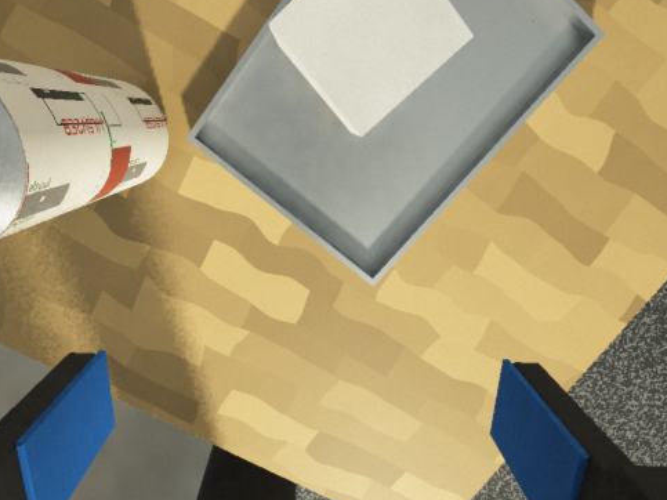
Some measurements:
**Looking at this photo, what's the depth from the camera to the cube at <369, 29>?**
177 mm

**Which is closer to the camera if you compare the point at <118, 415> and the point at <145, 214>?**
the point at <145, 214>

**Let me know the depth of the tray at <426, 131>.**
243 mm

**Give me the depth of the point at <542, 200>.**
259 mm

